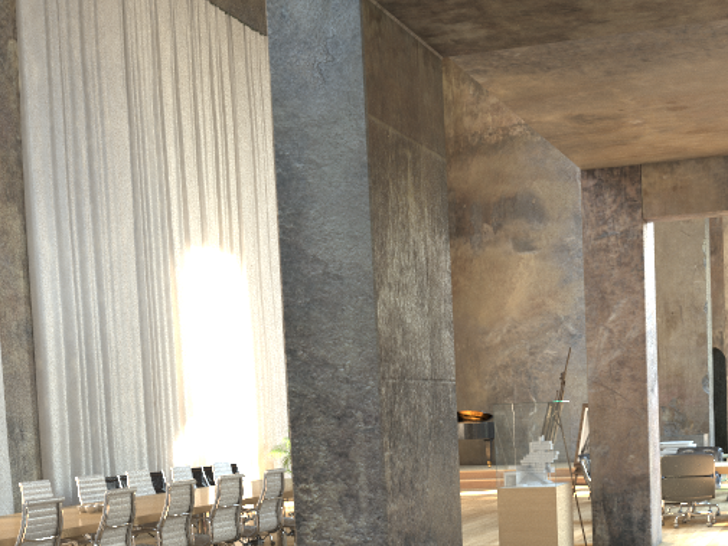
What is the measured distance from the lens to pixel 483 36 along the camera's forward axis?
6418 millimetres

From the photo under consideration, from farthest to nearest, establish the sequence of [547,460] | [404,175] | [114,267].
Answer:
[547,460], [114,267], [404,175]

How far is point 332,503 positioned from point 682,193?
809 cm

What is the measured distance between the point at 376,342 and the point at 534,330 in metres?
21.6

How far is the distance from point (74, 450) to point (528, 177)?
12.7m

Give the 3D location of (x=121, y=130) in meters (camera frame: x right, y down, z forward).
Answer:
(-3.61, -2.06, 20.14)

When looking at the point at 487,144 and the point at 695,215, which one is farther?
the point at 487,144

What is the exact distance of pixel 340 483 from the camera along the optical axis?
18.2 ft

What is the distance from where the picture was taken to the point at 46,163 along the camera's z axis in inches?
717

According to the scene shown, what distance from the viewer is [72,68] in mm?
19095

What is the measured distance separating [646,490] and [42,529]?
21.1ft

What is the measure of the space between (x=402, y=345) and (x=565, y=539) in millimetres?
7037

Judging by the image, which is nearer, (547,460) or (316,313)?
(316,313)

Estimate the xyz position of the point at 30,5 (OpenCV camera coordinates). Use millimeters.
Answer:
(-4422, -3469, 18379)

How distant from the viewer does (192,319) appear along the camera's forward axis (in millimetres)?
21533

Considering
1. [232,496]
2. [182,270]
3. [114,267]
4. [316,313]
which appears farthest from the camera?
[182,270]

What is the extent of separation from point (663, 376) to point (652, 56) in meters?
11.1

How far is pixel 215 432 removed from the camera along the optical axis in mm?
21855

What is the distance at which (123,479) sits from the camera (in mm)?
17633

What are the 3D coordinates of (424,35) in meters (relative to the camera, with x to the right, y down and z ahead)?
(0.30, -1.10, 6.37)

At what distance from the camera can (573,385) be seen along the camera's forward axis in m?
26.6

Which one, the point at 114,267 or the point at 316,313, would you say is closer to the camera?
the point at 316,313

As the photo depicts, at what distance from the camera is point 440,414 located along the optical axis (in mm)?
6291
